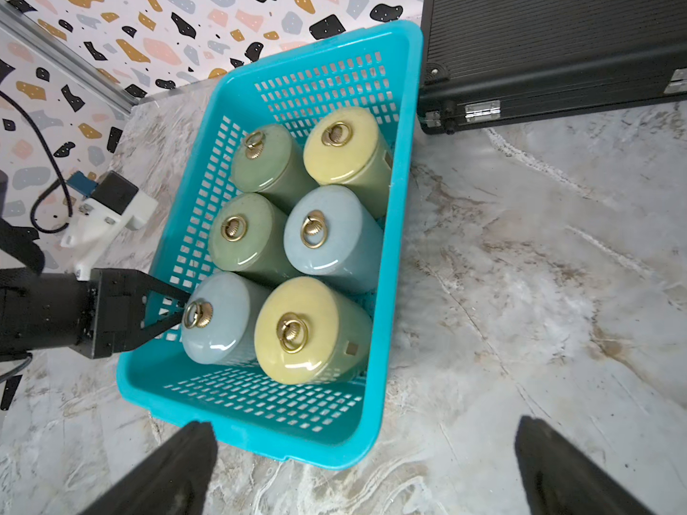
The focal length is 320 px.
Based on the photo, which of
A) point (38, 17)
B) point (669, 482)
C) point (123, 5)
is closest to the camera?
point (669, 482)

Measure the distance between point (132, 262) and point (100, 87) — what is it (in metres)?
0.405

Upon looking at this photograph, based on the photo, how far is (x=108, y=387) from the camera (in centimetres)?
48.6

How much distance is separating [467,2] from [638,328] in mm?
329

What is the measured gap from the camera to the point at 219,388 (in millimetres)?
295

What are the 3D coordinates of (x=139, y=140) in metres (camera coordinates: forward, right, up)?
(0.678, -0.408, 0.220)

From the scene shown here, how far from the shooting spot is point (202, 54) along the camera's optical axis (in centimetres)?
60.6

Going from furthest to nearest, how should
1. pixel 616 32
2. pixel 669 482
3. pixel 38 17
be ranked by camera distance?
pixel 38 17
pixel 616 32
pixel 669 482

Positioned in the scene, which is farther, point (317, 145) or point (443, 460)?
point (317, 145)

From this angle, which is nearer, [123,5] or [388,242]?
[388,242]

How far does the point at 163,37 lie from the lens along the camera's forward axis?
0.592m

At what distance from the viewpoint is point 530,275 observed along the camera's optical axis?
0.902 feet

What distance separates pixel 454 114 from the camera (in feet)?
1.043

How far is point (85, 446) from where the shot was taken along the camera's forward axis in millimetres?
469

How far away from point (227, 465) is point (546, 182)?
16.73 inches

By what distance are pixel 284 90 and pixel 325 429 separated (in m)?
0.340

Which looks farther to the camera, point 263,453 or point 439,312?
point 439,312

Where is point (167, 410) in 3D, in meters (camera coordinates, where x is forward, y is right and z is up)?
(0.276, -0.143, -0.117)

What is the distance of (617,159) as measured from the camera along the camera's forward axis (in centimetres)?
26.9

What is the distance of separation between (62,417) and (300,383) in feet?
1.600

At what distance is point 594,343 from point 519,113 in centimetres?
20.7

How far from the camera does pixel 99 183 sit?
298 mm

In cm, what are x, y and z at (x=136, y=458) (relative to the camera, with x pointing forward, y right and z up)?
(42.0, -25.3, -23.2)
